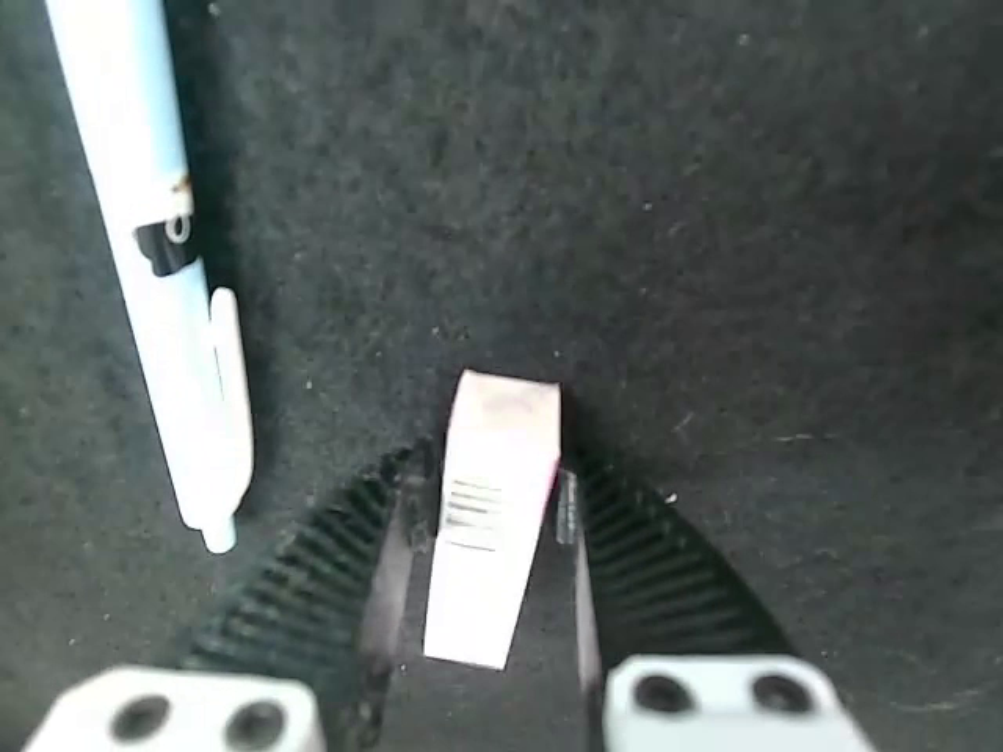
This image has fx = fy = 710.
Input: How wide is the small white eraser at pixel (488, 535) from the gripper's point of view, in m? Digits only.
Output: 0.017
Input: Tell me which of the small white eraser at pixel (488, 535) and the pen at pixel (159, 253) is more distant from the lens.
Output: small white eraser
